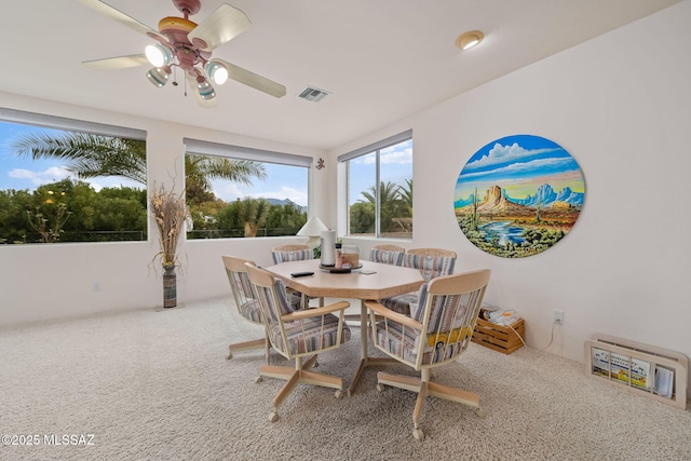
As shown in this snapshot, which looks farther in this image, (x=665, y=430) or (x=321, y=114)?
(x=321, y=114)

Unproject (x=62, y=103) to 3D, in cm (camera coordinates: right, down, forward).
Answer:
(-330, -148, 327)

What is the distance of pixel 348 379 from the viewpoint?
2.03m

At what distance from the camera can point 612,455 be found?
4.50 ft

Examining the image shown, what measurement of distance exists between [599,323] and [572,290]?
0.28m

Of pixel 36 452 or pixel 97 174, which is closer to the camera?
pixel 36 452

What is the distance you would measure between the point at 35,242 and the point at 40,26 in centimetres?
255

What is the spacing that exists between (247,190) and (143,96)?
1.94 m

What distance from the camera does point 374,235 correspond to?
15.1 feet

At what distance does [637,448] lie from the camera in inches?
55.7

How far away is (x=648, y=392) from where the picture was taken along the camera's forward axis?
1821mm

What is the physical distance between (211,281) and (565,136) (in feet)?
15.0

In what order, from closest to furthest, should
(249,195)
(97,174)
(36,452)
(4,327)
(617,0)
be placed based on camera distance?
(36,452)
(617,0)
(4,327)
(97,174)
(249,195)

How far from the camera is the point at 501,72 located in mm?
2631

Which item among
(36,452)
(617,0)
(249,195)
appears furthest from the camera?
(249,195)

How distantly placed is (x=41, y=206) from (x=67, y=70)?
5.85 ft

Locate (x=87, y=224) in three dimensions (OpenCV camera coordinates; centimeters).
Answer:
(-328, -8, 357)

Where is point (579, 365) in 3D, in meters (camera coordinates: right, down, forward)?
(1.84, 1.06, 2.21)

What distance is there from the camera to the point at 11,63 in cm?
244

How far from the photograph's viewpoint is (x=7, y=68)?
2.53 m

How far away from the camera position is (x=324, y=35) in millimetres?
2098

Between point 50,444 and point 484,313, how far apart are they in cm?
314

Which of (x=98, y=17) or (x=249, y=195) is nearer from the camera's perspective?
(x=98, y=17)
